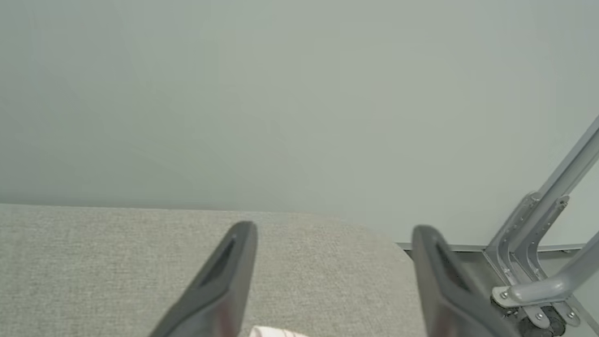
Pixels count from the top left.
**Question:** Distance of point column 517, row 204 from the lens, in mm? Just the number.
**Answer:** 848

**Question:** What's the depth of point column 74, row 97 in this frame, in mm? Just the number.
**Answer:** 502

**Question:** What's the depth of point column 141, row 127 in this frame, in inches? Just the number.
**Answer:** 21.3

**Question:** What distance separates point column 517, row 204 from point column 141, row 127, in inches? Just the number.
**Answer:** 30.2

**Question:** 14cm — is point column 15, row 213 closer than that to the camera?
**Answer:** no

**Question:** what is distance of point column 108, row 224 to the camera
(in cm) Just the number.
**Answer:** 27.7

